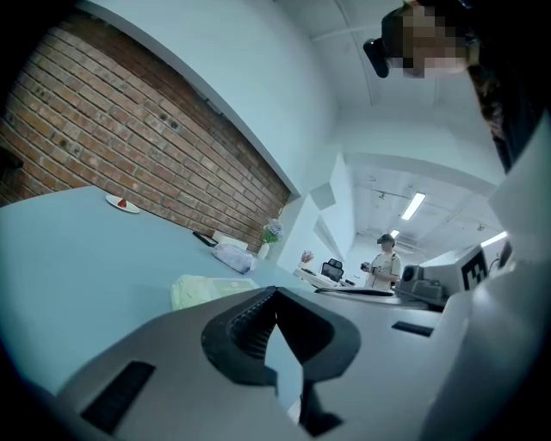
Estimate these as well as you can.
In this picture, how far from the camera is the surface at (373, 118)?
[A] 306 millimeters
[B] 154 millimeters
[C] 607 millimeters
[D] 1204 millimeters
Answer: [D] 1204 millimeters
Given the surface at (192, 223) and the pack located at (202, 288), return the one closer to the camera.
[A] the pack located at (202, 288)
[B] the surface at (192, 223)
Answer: [A] the pack located at (202, 288)
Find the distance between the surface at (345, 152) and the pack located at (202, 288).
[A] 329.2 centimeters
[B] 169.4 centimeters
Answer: [B] 169.4 centimeters
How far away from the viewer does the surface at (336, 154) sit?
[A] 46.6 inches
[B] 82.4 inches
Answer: [A] 46.6 inches
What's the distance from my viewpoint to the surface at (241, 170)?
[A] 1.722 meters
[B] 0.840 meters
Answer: [B] 0.840 meters
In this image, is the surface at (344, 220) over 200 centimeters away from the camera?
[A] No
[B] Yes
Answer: [B] Yes
